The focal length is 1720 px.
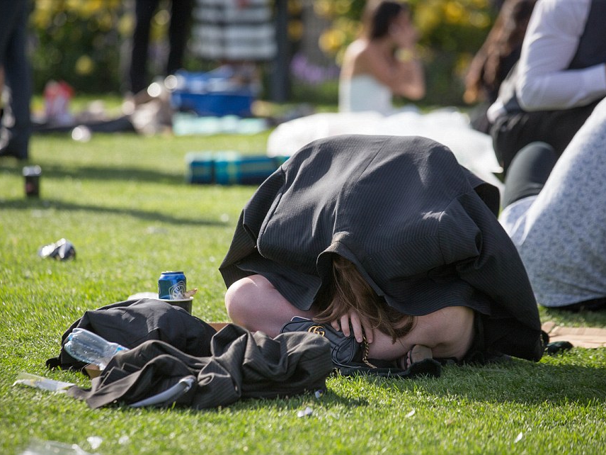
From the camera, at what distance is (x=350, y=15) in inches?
1315

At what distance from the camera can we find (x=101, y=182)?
48.8 feet

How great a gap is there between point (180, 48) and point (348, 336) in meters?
22.7

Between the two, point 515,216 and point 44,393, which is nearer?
point 44,393

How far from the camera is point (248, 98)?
2492 cm

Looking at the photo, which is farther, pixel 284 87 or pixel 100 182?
pixel 284 87

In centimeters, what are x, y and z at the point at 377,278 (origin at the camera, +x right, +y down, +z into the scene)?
(25, 17, 575)

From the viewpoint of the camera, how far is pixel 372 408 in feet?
16.9

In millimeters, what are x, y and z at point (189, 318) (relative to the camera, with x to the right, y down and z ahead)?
(-391, 313, 5908)

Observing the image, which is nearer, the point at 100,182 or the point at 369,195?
the point at 369,195

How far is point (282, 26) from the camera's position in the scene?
1230 inches

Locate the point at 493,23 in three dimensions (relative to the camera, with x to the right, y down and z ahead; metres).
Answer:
(3.58, -3.82, 32.21)

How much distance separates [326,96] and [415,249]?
93.8ft

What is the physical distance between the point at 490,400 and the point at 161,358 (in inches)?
44.8

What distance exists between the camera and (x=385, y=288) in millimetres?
5799

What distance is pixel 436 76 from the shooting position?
3330cm

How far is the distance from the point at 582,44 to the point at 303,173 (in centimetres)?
382

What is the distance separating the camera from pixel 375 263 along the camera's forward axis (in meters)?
5.69

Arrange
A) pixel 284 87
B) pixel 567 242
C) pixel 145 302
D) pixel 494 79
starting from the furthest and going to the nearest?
pixel 284 87, pixel 494 79, pixel 567 242, pixel 145 302

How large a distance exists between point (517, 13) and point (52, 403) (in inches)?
343

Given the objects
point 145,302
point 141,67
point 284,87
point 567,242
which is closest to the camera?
point 145,302

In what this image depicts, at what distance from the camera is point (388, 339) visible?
19.7ft

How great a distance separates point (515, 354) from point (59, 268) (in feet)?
10.3
